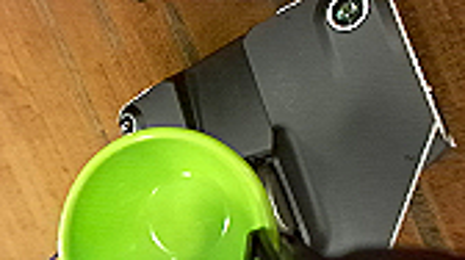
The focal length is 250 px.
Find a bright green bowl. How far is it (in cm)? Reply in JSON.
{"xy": [161, 200], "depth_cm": 16.2}
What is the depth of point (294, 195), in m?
0.41
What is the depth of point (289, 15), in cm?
41.3
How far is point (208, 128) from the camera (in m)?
0.56
